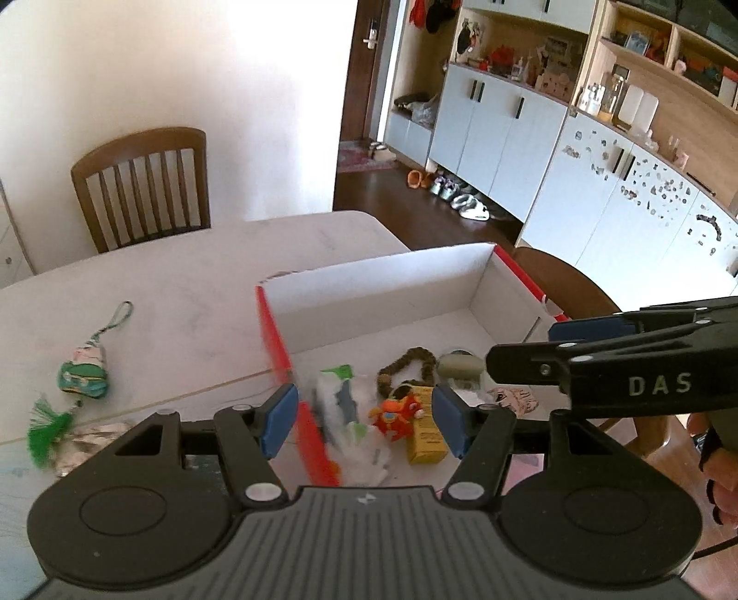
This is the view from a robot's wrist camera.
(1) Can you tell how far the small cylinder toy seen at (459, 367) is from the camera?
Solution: The depth is 351 mm.
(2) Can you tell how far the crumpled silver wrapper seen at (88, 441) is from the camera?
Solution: The depth is 236 mm.
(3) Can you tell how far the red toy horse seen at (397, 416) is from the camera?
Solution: The depth is 302 mm.
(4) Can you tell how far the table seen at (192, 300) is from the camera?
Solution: The depth is 415 mm.
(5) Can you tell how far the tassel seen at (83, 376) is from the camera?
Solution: The depth is 268 mm.
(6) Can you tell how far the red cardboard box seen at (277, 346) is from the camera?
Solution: The depth is 257 mm.
